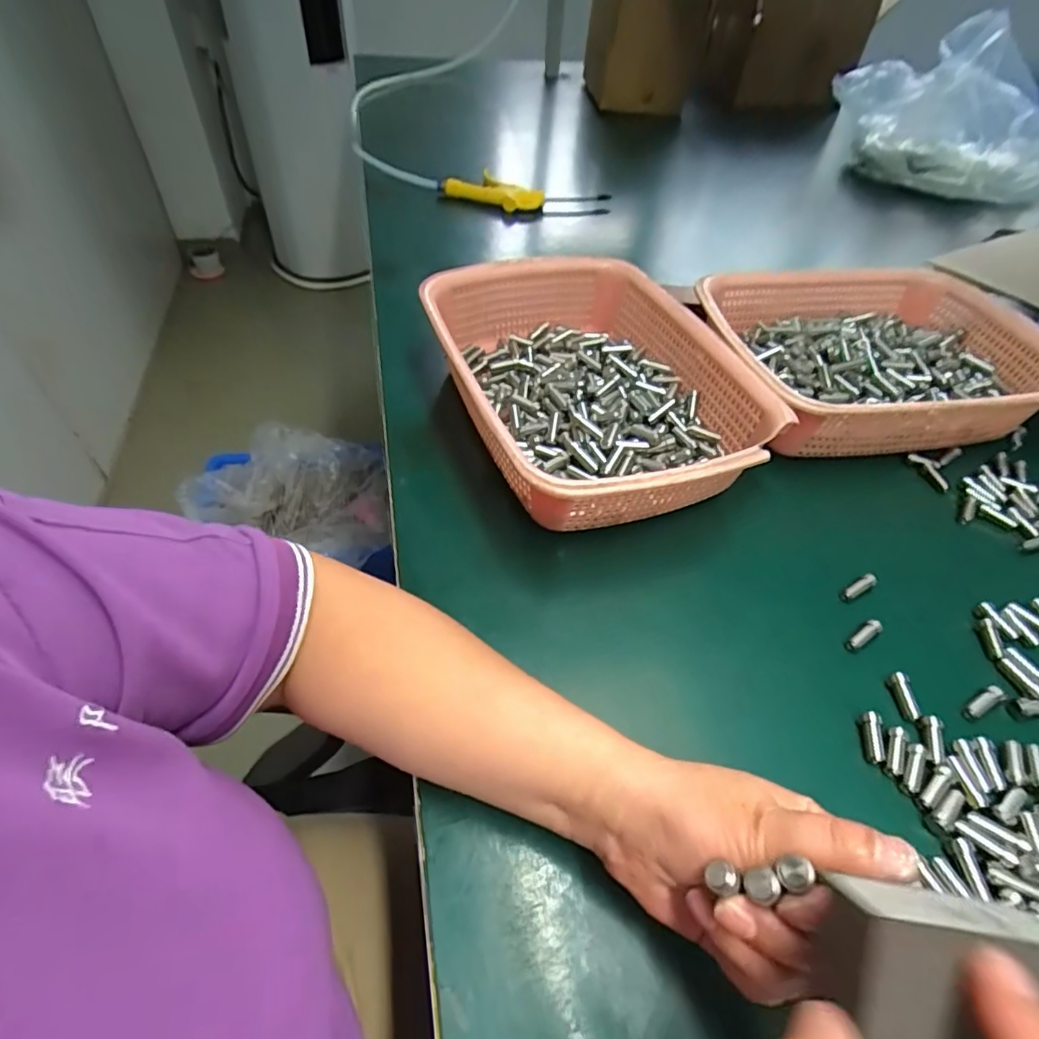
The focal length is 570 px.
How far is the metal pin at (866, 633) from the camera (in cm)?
36.8
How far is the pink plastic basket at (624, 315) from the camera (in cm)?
47.0
